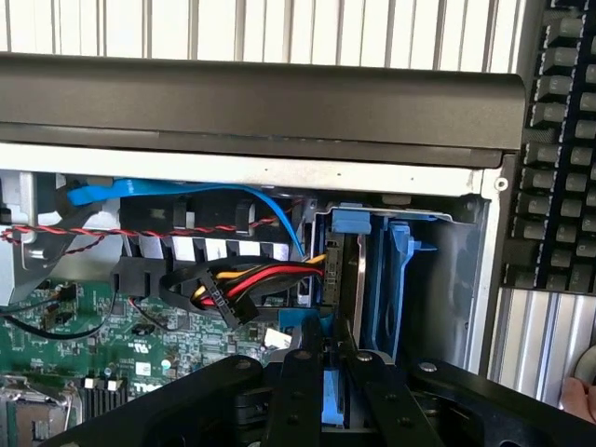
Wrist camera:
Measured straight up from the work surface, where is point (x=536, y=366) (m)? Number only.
0.000
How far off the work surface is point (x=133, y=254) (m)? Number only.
0.099
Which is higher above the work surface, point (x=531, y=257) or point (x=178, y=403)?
point (x=178, y=403)
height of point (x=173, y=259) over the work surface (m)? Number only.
0.097
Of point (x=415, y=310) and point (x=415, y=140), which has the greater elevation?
point (x=415, y=140)
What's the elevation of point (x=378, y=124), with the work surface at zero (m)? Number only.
0.178
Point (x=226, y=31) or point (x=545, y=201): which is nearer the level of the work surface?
point (x=226, y=31)
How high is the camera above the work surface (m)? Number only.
0.321
